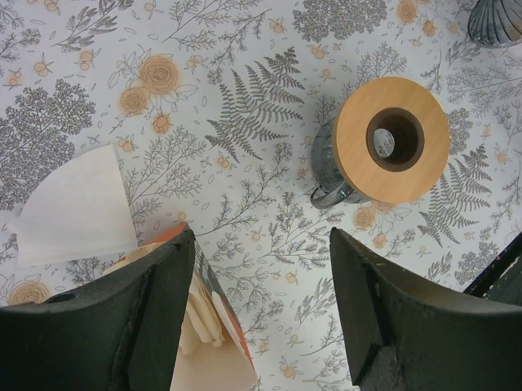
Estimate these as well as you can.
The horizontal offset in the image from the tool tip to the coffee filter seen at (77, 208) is 20.0 cm to the left.
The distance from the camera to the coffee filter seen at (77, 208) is 34.2 cm.
